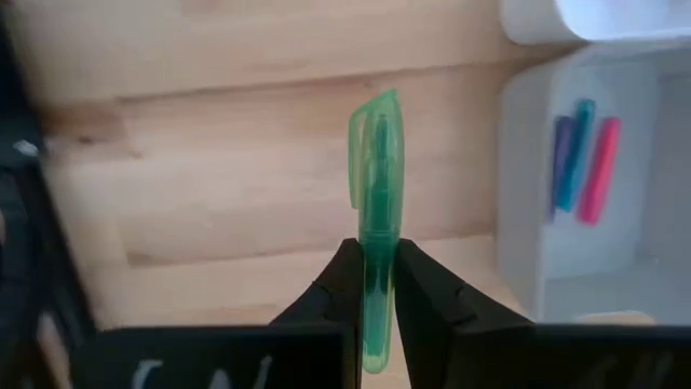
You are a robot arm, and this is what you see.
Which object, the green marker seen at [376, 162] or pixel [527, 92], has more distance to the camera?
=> Pixel [527, 92].
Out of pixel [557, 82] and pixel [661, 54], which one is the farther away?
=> Pixel [661, 54].
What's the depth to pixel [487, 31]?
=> Approximately 25.1 cm.
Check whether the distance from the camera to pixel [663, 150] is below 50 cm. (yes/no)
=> Yes.
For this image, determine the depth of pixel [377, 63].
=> Approximately 25.4 cm.
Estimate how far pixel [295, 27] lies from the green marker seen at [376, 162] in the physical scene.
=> Approximately 19.6 cm.
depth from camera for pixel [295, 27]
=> Approximately 24.5 cm.
